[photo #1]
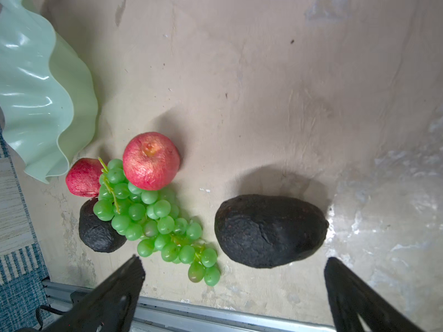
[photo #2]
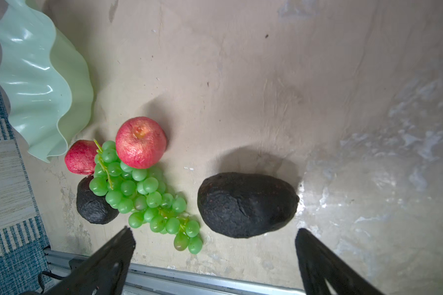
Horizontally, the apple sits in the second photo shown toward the left.
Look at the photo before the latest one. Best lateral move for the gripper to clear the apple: right.
